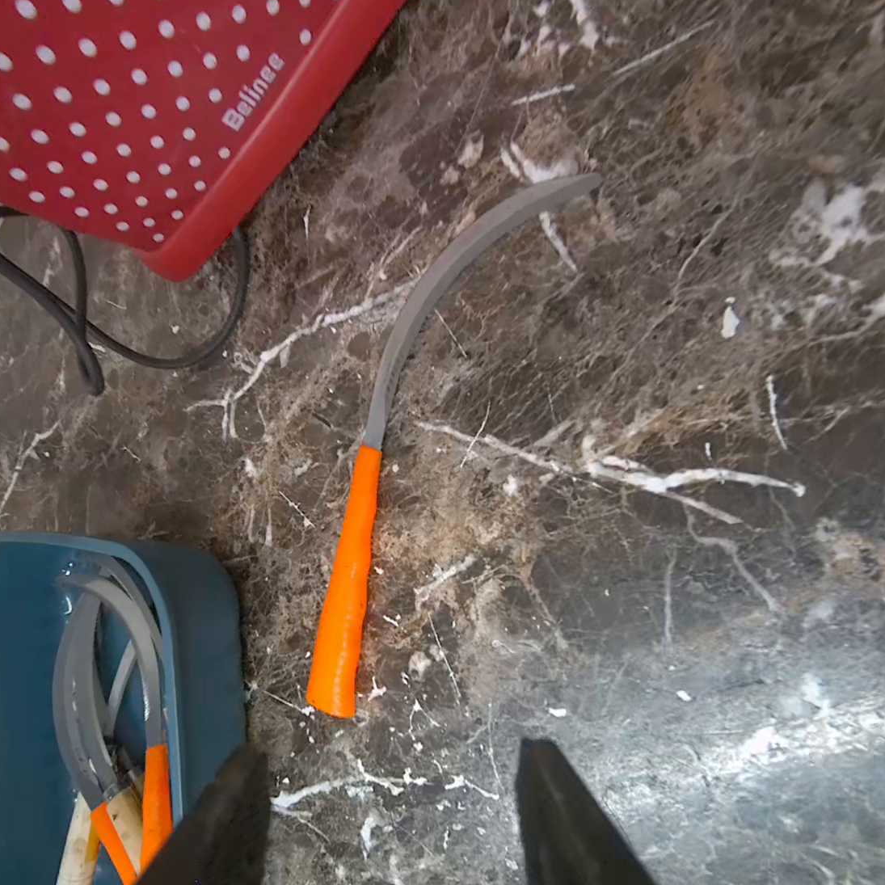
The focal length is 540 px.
The distance from the fingertips to the red polka-dot toaster @ [117, 106] is 0.295 m.
From the viewpoint of this photo, the orange-handled sickle @ [339, 644] is 0.308 m away.
